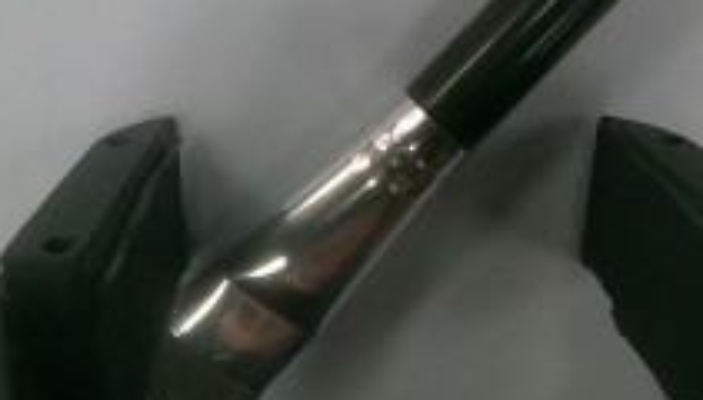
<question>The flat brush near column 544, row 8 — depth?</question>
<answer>8.0 cm</answer>
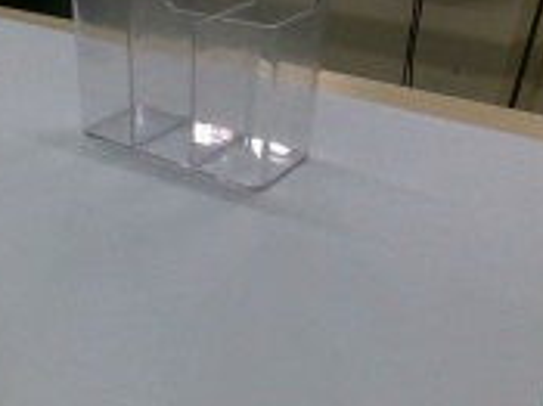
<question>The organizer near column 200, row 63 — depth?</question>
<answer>33.4 cm</answer>
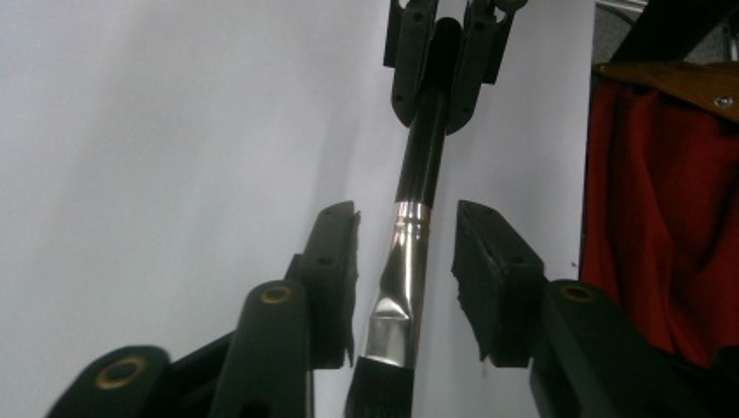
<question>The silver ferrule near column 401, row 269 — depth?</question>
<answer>8.9 cm</answer>
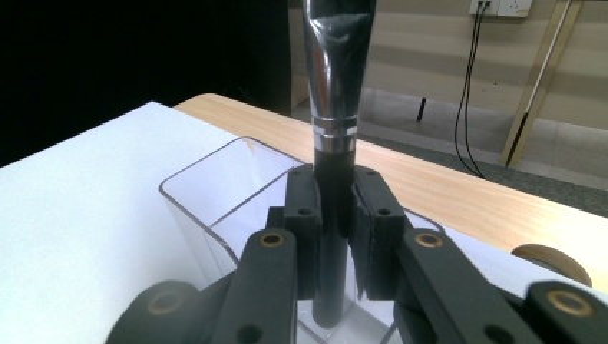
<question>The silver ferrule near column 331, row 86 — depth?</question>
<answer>7.2 cm</answer>
